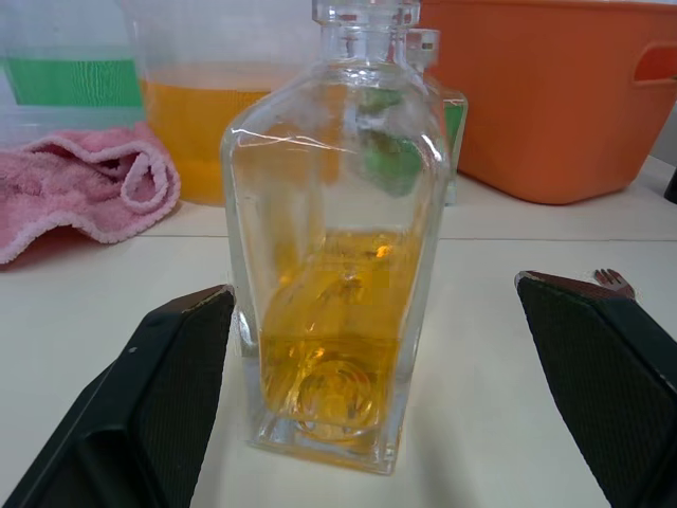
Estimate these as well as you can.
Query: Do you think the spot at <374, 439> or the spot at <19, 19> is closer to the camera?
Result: the spot at <374, 439>
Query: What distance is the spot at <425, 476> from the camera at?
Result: approximately 0.141 m
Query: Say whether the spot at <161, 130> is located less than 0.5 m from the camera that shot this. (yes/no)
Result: yes
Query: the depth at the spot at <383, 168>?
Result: approximately 0.121 m
